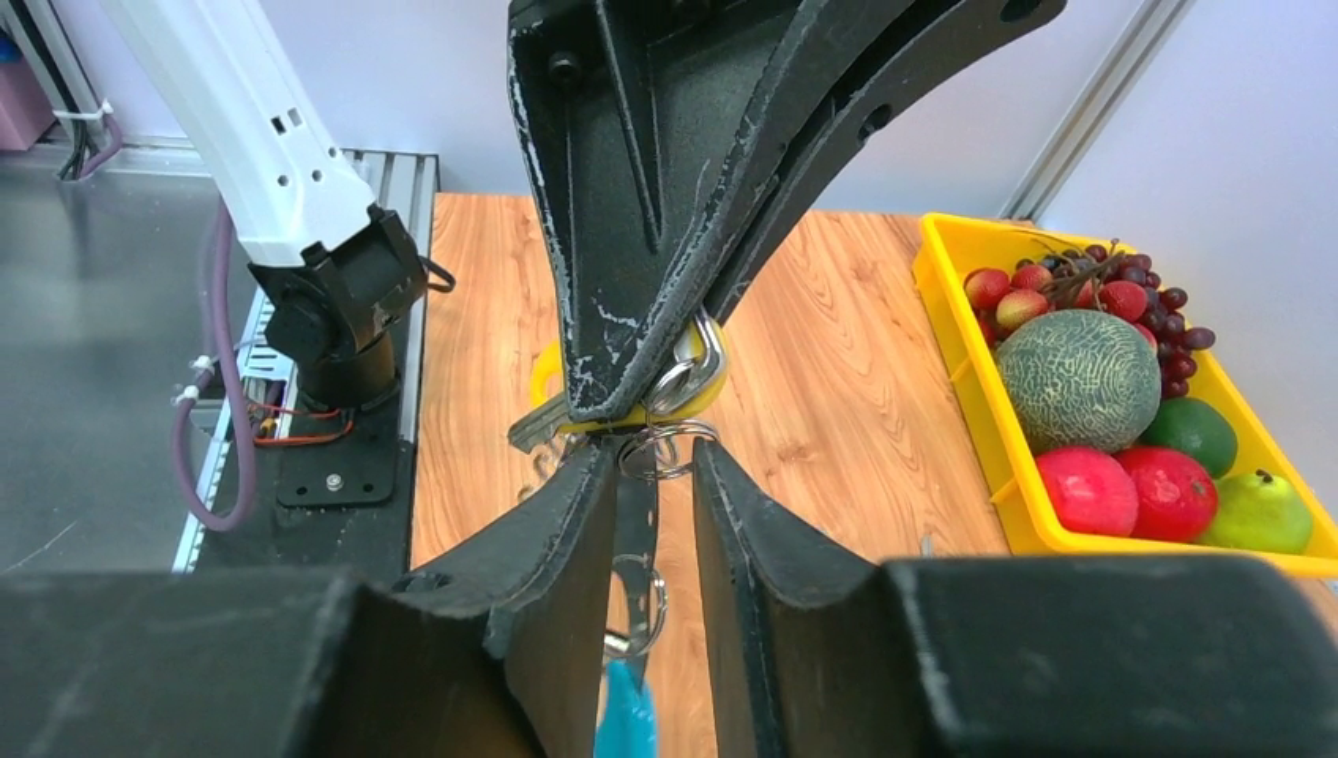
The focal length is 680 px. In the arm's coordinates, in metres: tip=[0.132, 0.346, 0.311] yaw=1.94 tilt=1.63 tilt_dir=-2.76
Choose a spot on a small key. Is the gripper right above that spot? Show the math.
Small key: pixel (537, 427)
Where the gripper would land: (635, 457)
Gap right in the image ≈ -0.021 m
Gap up in the image ≈ 0.001 m
Image right, in the arm's axes = (cos(yaw), sin(yaw)) = (cos(1.94), sin(1.94)) = (-0.361, 0.933)
Image up, in the arm's axes = (-sin(yaw), cos(yaw)) = (-0.933, -0.361)
Move = gap right × image right + gap up × image up = -0.021 × (-0.361, 0.933) + 0.001 × (-0.933, -0.361) = (0.007, -0.020) m
New position = tip + move = (0.132, 0.346) + (0.007, -0.020) = (0.139, 0.326) m
Distance to move = √(0.007² + (-0.020)²) = 0.021 m
Lined up (within 0.02 m)? 0.021 ≥ 0.02, so no
